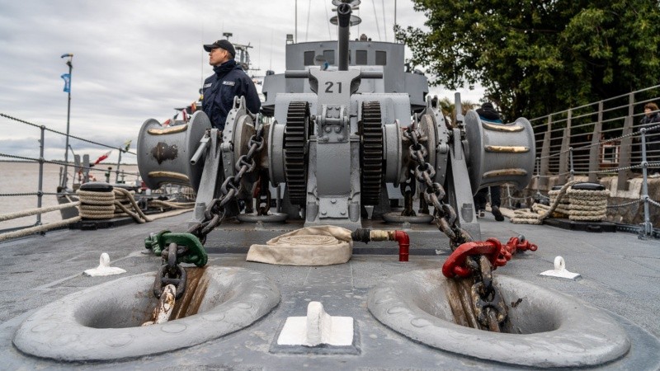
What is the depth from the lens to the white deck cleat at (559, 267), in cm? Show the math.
Edges: (539, 274), (580, 274)
True span across the view ≈ 19.8 cm
Span in the image = 580 - 539 = 41 px
Focal length ≈ 490 px
Depth = focal length × true span / span in the image = 490 × 19.8 / 41 = 236.6 cm
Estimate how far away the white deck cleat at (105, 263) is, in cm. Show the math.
Edges: (83, 271), (126, 271)
True span across the view ≈ 21.2 cm
Span in the image = 126 - 83 = 43 px
Depth = focal length × true span / span in the image = 490 × 21.2 / 43 = 241.6 cm
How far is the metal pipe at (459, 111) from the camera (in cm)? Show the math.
Edges: (458, 92), (459, 127)
True span across the view ≈ 23.5 cm
Span in the image = √((459 - 458)² + (127 - 92)²) = 35 px
Depth = focal length × true span / span in the image = 490 × 23.5 / 35 = 329.0 cm
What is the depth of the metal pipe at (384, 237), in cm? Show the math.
Edges: (352, 232), (409, 256)
True span across the view ≈ 32.6 cm
Span in the image = √((409 - 352)² + (256 - 232)²) = 62 px
Depth = focal length × true span / span in the image = 490 × 32.6 / 62 = 257.6 cm
